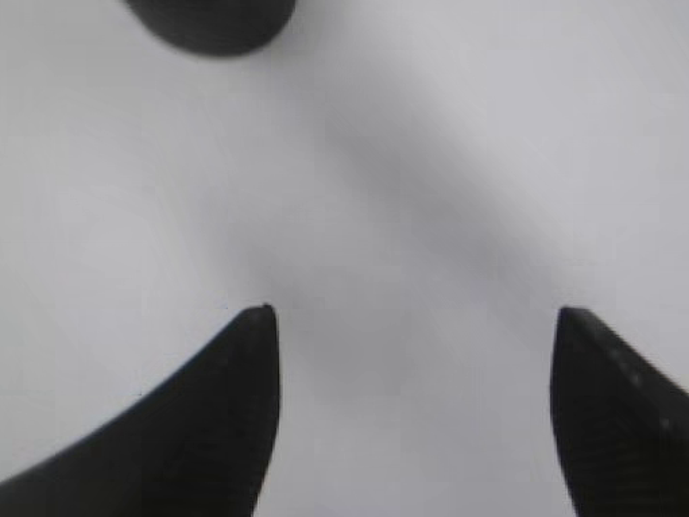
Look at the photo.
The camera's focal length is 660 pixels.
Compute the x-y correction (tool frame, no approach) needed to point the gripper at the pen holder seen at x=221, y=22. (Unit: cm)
Left by 6.6 cm, up by 4.0 cm
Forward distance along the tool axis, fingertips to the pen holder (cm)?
13.8 cm
